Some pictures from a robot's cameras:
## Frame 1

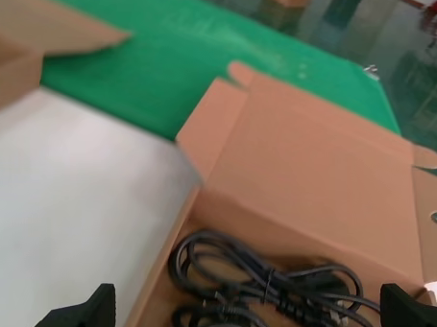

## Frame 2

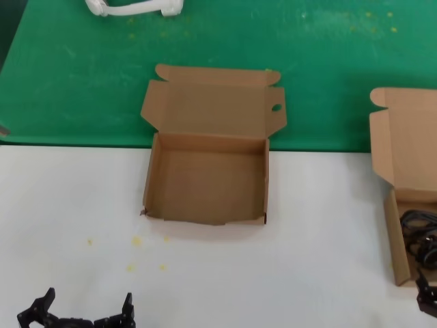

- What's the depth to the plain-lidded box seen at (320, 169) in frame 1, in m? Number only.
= 0.422
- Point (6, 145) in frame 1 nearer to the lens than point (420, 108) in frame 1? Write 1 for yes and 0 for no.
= 1
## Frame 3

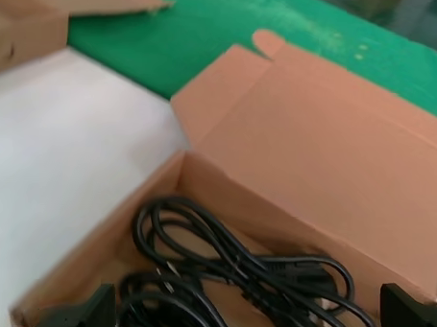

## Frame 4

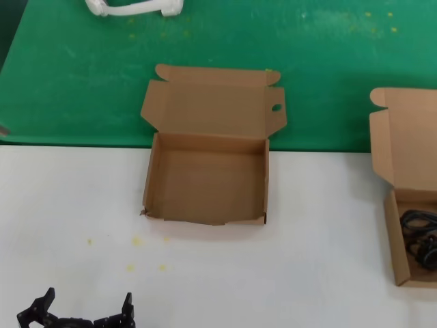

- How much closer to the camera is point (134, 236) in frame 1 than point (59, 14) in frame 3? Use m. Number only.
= 0.099
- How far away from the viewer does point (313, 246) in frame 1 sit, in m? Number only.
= 0.356
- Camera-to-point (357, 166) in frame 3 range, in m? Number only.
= 0.361
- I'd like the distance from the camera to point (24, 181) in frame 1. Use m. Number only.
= 0.361
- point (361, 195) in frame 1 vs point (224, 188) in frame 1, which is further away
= point (361, 195) in frame 1
